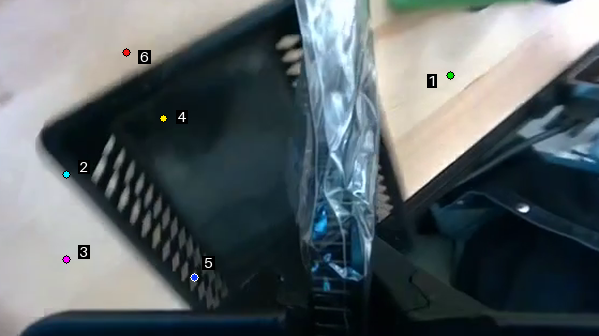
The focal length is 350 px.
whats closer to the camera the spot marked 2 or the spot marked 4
The spot marked 2
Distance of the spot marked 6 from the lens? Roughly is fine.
169 millimeters
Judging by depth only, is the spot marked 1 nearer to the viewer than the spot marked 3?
No
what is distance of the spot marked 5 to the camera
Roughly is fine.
192 millimeters
